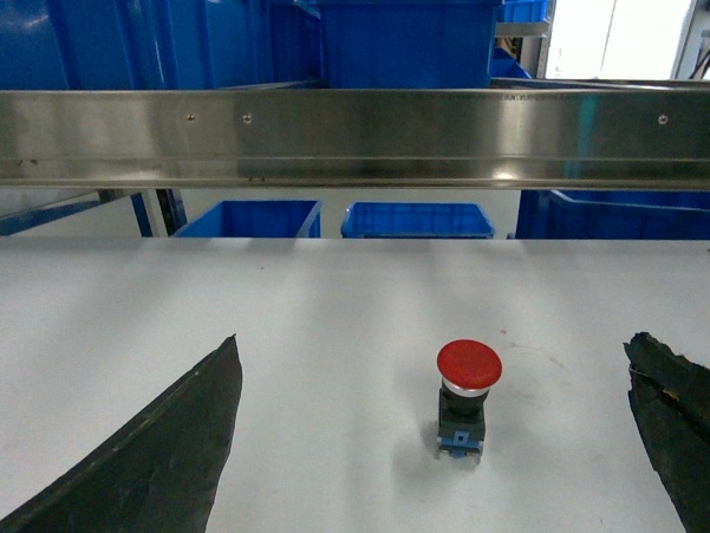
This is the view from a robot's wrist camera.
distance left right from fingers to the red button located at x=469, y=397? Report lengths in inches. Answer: right: 1.6
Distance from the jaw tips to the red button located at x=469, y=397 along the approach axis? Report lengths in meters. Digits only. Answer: 0.127
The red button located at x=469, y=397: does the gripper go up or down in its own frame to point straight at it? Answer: down
